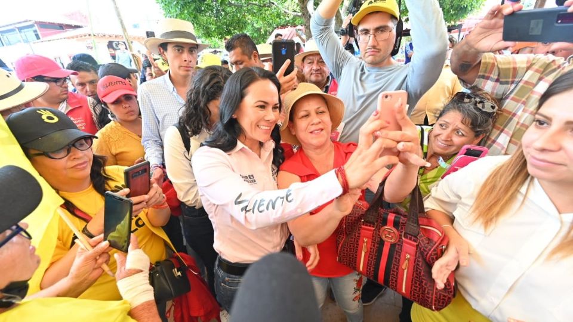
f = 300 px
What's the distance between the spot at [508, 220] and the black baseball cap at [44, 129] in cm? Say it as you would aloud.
One hundred nineteen centimetres.
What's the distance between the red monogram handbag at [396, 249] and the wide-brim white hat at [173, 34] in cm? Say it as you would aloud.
One hundred forty-four centimetres.
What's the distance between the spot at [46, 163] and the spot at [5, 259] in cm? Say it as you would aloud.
Thirty-eight centimetres.
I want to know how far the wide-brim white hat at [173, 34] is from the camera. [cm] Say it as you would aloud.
One hundred fifty-four centimetres.
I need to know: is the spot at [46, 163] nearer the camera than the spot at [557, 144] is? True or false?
False.
